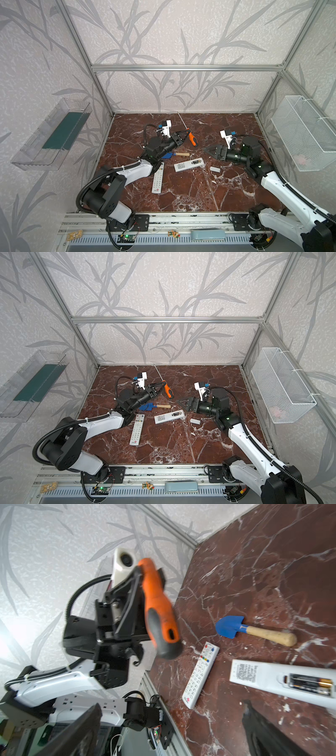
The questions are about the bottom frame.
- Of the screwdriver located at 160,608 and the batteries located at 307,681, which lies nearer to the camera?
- the screwdriver
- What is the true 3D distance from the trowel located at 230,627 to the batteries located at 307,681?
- 0.19m
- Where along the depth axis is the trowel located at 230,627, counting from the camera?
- 0.37m
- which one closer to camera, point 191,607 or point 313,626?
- point 313,626
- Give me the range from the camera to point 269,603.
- 0.32m
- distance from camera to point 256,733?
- 0.08m
